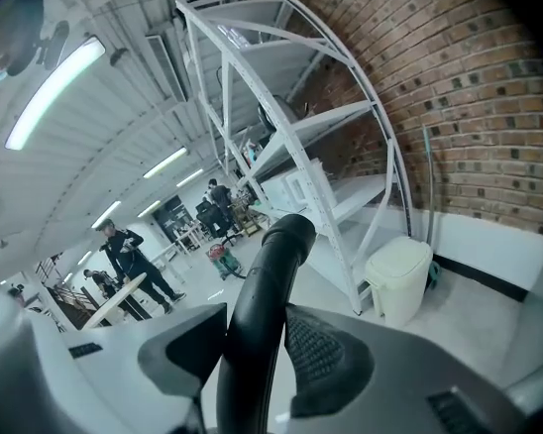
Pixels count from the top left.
1. Of the two, the spot at <197, 139> and the spot at <221, 153>, which one is farther back?
(A) the spot at <197, 139>
(B) the spot at <221, 153>
A
2. In terms of distance from the camera, by what margin does the spot at <228, 256> exceed the spot at <338, 190>?
(A) 3.3 feet
(B) 6.2 feet
A
3. What's the z-distance of the spot at <335, 143> from the camera?
(A) 1.3 feet
(B) 2.2 feet
(C) 3.7 feet
C
4. does the spot at <238, 115> exceed 6.8 feet in distance from the camera
(A) Yes
(B) No
B
5. Range to the spot at <125, 155>?
(A) 6.9 feet
(B) 4.0 feet
A
